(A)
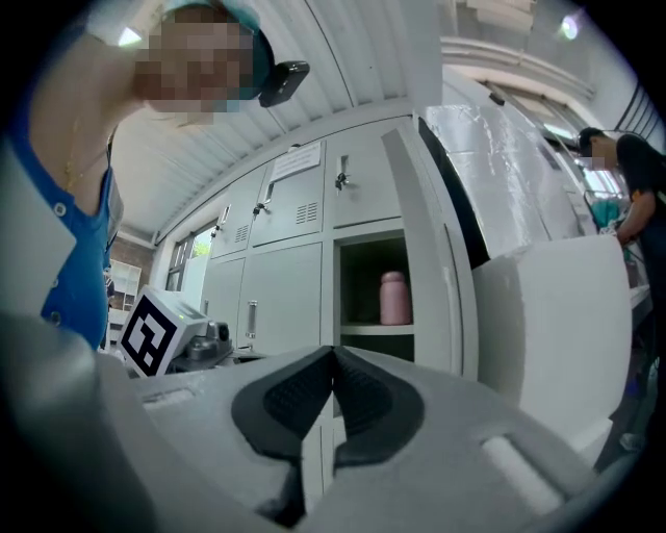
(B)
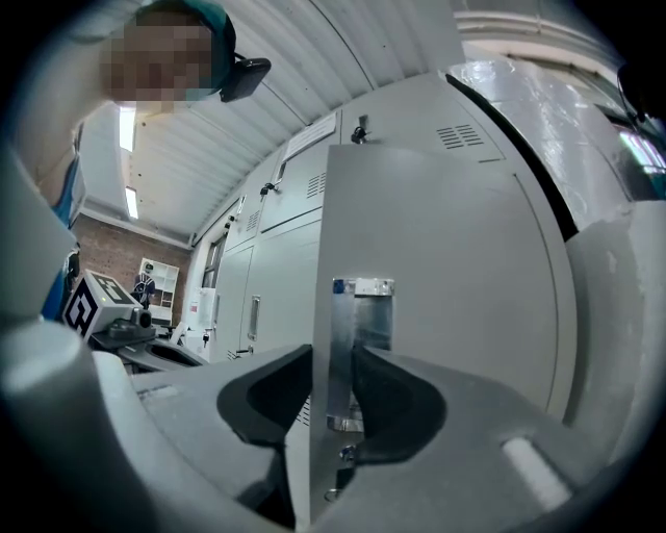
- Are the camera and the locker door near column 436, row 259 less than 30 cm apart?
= Yes.
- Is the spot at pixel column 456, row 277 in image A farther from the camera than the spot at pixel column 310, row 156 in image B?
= No.
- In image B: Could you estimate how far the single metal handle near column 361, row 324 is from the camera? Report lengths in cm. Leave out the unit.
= 10.7
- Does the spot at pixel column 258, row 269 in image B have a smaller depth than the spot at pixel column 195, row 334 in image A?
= No.
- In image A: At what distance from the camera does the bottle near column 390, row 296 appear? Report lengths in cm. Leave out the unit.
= 37.9
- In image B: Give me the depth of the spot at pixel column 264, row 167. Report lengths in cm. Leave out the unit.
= 60.1
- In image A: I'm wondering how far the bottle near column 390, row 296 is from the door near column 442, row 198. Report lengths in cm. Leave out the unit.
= 26.9
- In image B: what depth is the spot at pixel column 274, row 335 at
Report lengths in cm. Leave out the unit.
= 28.9
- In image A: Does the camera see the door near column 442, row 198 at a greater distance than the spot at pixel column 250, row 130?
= No.
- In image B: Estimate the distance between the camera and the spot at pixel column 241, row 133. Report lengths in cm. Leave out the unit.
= 130.5
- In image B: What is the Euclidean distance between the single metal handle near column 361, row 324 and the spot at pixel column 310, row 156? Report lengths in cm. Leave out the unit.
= 46.8
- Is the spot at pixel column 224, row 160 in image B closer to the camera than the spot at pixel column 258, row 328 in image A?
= No.
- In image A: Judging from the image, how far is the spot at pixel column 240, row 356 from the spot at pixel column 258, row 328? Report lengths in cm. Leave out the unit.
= 28.6
